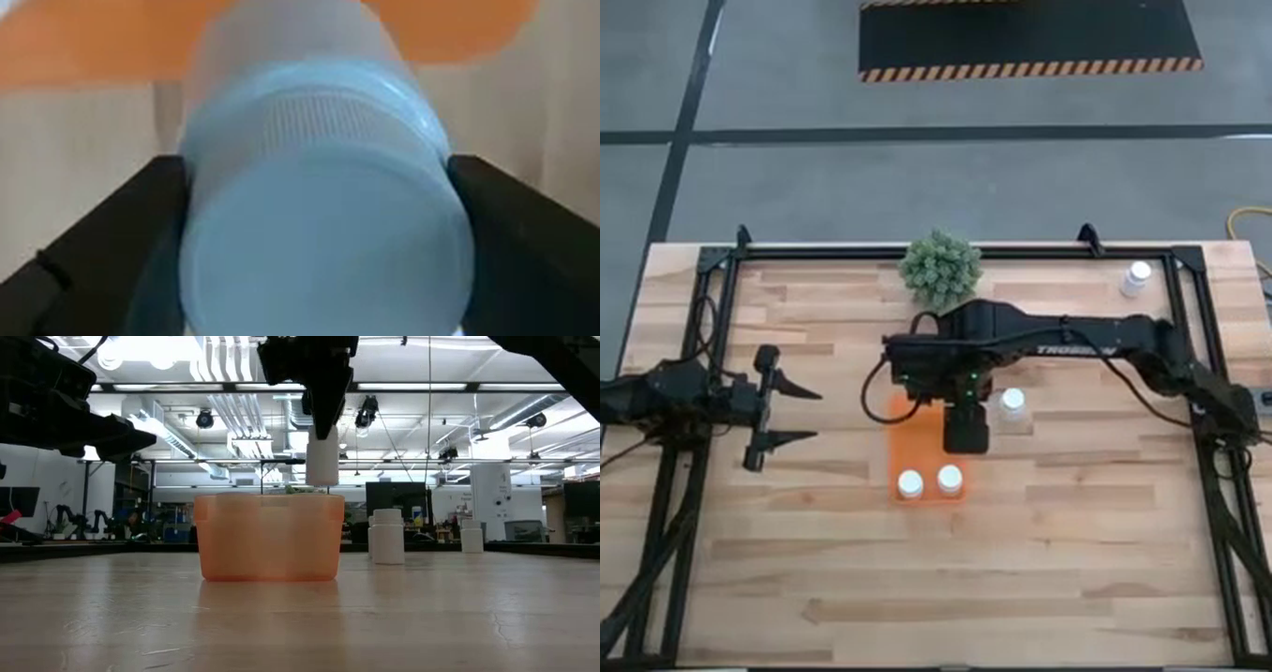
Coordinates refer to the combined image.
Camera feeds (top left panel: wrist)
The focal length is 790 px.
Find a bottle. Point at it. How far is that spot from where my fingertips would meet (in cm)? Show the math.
Where the fingertips would meet: pixel (334, 202), depth ~ 10.9 cm
Bottle: pixel (320, 216), depth ~ 9.0 cm
Ahead = object depth - fingertip depth = 9.0 - 10.9 = -1.9 cm
Right of the fingertips ~ -0.3 cm
Down from the fingertips ~ -0.2 cm
Distance = sqrt(ahead**2 + right**2 + down**2) = sqrt((-1.9)**2 + (-0.3)**2 + (-0.2)**2) = 1.9 cm
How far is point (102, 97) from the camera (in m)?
0.260
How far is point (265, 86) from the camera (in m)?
0.105
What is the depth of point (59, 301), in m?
0.067
